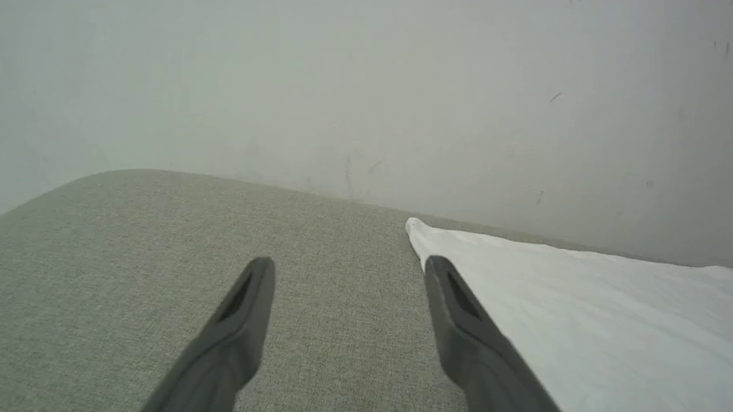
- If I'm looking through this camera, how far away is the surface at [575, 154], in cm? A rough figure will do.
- 49 cm.
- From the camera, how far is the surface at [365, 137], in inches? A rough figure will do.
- 21 in.
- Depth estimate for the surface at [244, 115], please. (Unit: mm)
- 537 mm.
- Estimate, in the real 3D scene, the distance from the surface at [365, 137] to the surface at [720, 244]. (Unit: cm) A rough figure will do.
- 50 cm.
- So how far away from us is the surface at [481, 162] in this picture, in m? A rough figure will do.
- 0.51 m.
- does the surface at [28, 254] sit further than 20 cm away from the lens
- Yes.
